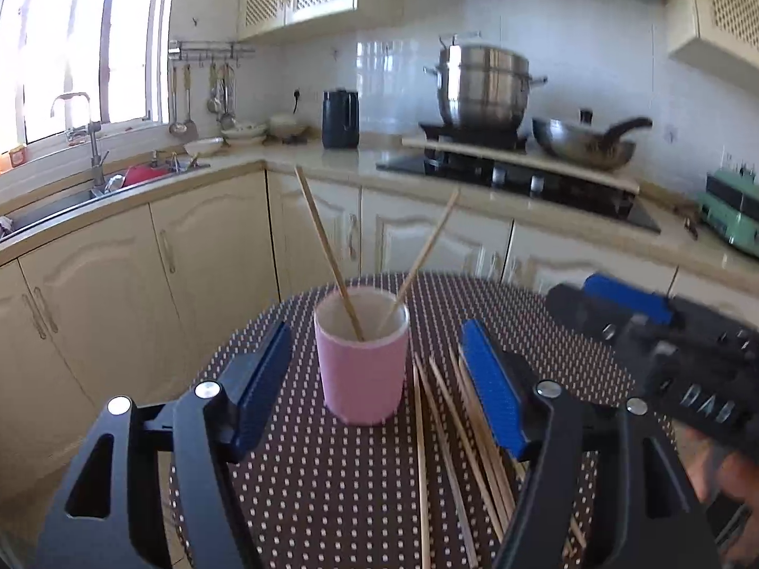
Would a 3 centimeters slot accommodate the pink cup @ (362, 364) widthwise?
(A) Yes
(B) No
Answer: (B) No
